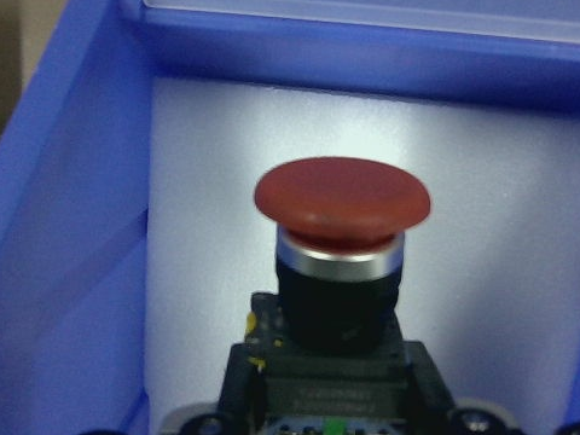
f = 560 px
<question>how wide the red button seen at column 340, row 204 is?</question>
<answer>0.04 metres</answer>
